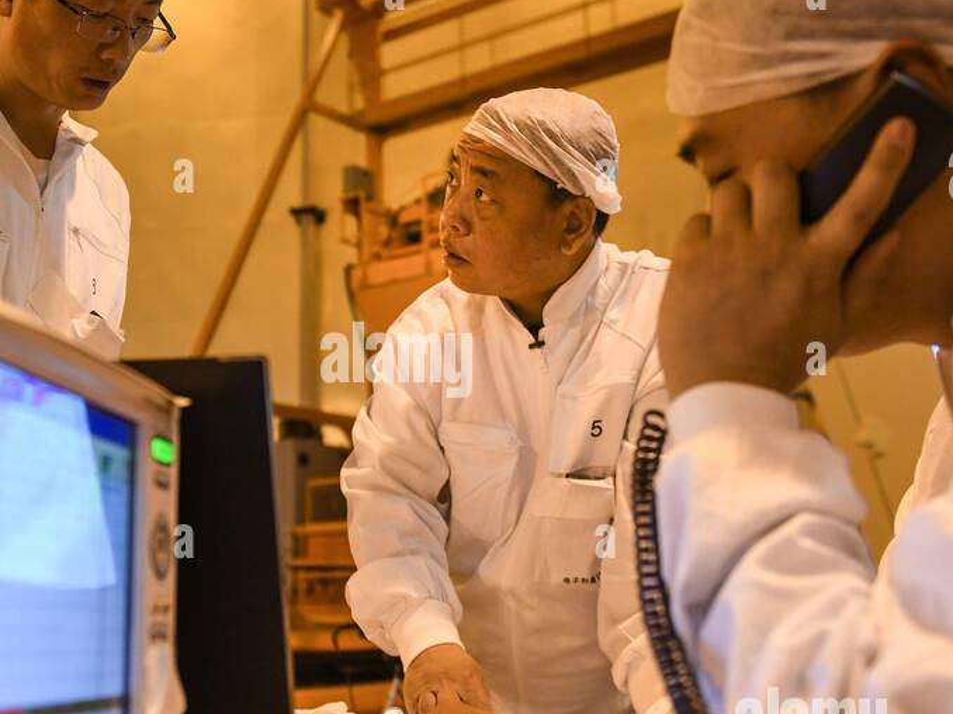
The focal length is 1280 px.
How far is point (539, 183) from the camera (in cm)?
163.8
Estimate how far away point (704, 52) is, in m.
0.840
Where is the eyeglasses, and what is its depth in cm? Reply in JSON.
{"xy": [106, 21], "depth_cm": 158.9}
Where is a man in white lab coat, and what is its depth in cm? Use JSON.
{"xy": [510, 433], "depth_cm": 161.2}
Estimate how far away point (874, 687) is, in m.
0.652
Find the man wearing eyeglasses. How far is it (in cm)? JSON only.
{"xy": [20, 100], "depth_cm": 163.6}
